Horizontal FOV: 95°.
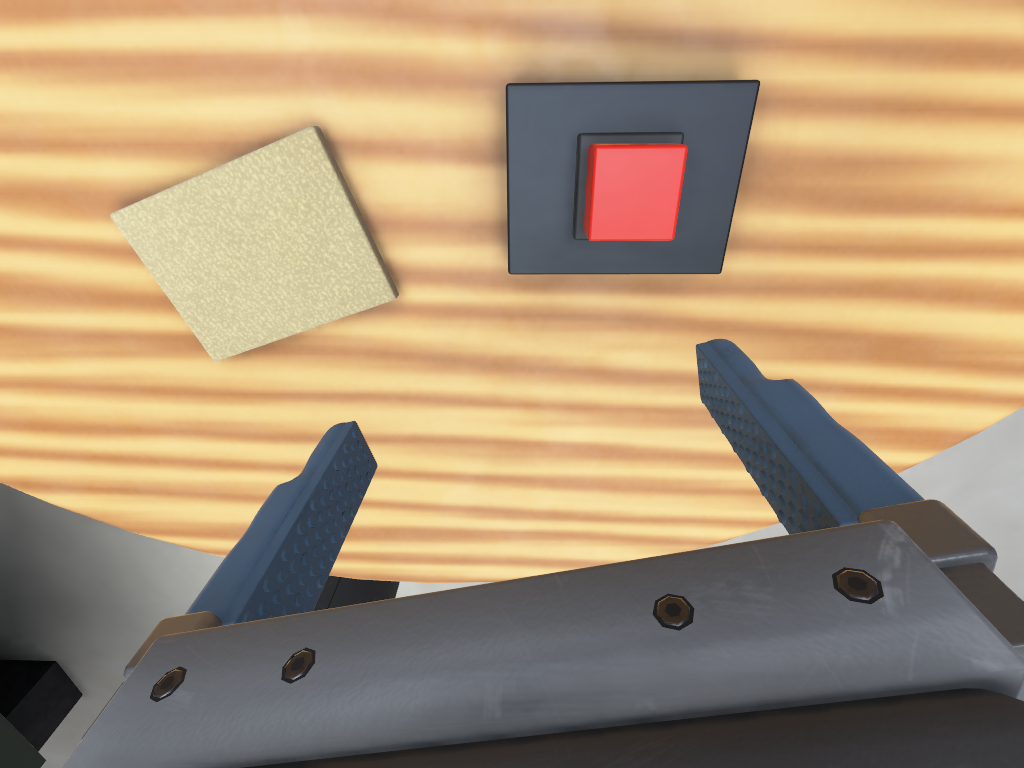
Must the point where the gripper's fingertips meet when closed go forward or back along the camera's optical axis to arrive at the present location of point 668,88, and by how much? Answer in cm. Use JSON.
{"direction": "forward", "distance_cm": 8.6}

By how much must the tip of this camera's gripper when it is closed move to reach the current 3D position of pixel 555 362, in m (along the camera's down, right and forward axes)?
(-0.024, 0.028, 0.195)

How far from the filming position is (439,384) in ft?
1.186

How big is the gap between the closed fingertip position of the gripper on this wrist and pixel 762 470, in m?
0.072

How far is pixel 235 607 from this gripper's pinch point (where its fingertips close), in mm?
92

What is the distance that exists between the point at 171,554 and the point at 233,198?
1719 millimetres

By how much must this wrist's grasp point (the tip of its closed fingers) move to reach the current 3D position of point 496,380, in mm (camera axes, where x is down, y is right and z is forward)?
(-11, -16, 204)

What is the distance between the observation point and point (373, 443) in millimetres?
390

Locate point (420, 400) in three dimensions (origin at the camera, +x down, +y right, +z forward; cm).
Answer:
(1.3, -7.2, 36.9)

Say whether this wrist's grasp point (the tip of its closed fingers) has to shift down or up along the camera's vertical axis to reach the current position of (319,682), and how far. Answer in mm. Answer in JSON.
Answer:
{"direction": "down", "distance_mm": 31}

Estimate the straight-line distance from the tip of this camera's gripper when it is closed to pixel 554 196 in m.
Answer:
0.162

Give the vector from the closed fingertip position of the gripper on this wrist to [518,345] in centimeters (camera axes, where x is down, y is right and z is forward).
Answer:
(-3.6, 0.1, 19.0)

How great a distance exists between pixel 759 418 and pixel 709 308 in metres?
0.245

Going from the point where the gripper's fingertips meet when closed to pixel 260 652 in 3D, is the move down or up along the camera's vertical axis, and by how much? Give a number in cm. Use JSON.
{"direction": "down", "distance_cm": 3.0}

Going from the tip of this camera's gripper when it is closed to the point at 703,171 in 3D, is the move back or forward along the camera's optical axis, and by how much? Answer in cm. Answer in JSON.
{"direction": "forward", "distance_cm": 10.4}

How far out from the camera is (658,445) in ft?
1.256

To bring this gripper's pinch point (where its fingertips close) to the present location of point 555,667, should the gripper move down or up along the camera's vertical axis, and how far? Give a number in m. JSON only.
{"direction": "down", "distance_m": 0.025}

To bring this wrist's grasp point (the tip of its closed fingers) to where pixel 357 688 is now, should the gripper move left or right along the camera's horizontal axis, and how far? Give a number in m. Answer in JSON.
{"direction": "left", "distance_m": 0.023}

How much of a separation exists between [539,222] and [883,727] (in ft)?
0.865

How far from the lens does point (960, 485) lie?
4.339ft
